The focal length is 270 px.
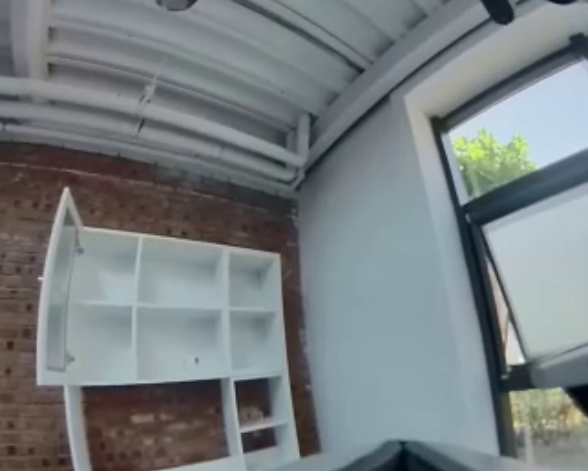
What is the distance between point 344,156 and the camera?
187.8 cm

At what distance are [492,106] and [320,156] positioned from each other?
1.234 metres

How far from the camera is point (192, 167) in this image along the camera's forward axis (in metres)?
1.943

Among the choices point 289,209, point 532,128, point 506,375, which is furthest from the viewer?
point 289,209

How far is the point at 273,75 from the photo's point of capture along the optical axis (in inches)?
69.04

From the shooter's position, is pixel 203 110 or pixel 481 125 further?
pixel 203 110

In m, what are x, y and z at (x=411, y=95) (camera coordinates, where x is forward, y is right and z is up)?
(1.461, 0.603, 0.825)

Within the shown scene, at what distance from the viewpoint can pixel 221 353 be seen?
1.314m

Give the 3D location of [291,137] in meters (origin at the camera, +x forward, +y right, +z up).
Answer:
(2.102, -0.039, 0.710)

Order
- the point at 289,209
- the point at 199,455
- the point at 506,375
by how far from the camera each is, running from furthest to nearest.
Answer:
the point at 289,209
the point at 199,455
the point at 506,375

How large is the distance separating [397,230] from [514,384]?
92.7 cm

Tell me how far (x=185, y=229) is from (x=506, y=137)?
1899mm

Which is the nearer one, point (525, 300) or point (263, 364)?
point (525, 300)

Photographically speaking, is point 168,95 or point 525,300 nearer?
point 525,300

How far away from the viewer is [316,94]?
1867 millimetres

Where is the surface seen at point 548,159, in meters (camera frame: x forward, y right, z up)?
(0.970, 1.143, 0.447)

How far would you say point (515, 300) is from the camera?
0.981 metres

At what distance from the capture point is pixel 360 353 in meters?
1.345

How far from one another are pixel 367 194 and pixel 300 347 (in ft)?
3.539

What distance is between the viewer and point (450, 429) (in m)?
0.794

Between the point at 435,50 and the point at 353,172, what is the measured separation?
846 millimetres

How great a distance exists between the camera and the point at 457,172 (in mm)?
1368

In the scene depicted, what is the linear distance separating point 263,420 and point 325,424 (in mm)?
489
